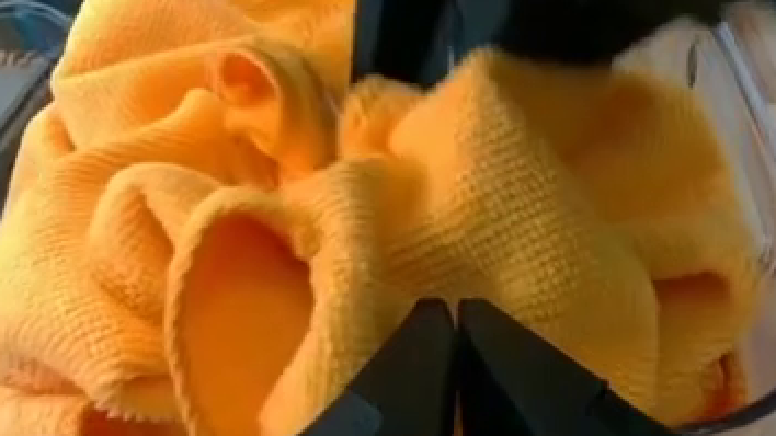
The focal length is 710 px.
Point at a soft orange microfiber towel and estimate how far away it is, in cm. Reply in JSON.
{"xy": [191, 375], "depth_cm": 11.7}
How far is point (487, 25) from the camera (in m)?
0.137
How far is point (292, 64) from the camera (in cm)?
15.7
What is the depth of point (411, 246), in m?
0.112
